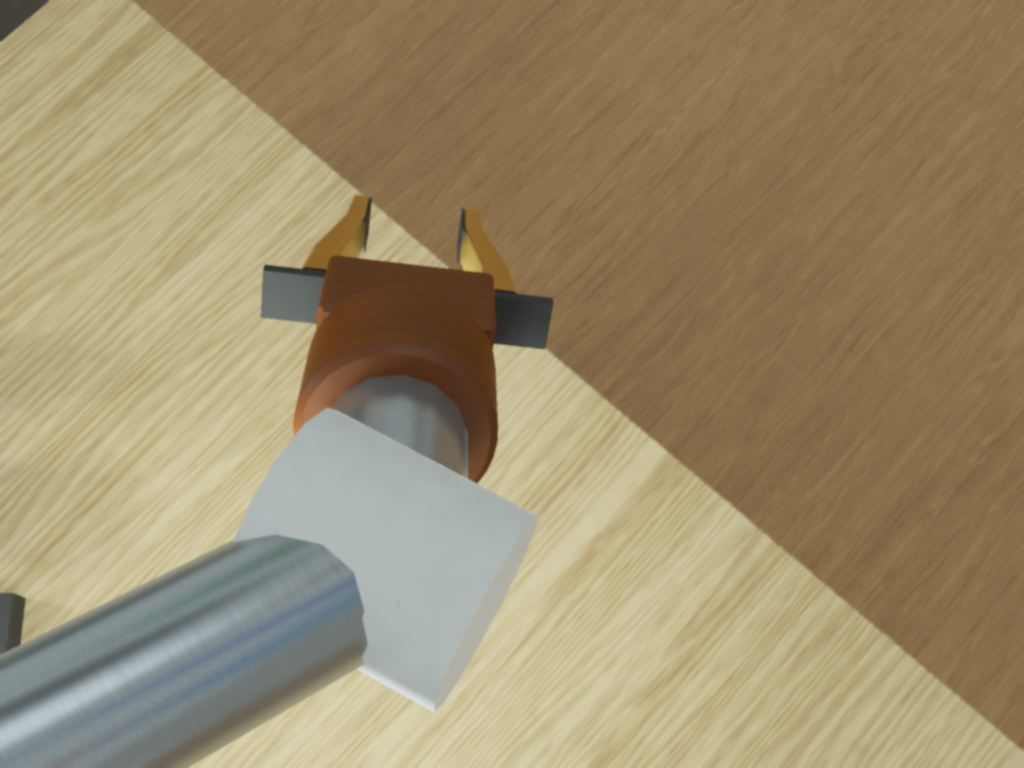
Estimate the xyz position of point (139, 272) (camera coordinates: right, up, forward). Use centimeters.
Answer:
(-27.6, 8.3, 92.4)

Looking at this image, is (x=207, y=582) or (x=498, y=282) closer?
(x=207, y=582)

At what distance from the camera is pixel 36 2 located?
1.218 m

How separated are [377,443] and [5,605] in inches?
21.37

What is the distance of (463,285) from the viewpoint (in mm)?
518

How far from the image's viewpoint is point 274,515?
0.364m

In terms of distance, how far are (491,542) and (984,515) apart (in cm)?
137.8

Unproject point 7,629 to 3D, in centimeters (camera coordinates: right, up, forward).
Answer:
(-33.1, -16.1, 81.8)

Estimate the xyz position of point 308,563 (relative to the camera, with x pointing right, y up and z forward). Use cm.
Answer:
(-5.8, -5.1, 35.7)

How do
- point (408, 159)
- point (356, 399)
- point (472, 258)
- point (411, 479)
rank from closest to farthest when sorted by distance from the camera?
point (411, 479), point (356, 399), point (472, 258), point (408, 159)

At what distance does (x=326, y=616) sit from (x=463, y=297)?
0.614 ft

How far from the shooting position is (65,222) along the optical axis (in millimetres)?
937

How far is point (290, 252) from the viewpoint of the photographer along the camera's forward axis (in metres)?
0.928

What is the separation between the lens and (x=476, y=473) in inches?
18.21

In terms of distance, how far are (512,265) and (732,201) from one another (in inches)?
12.62

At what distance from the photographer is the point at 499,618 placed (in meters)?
0.843

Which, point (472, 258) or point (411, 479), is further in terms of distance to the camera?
point (472, 258)

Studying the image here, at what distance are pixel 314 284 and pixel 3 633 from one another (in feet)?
1.408

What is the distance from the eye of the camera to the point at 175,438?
88.4cm

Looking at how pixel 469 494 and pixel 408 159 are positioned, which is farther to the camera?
pixel 408 159

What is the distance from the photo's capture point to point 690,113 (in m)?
1.778

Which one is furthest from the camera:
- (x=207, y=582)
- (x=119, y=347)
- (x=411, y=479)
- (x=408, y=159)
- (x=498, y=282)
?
(x=408, y=159)

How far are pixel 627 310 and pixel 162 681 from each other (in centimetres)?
138.9
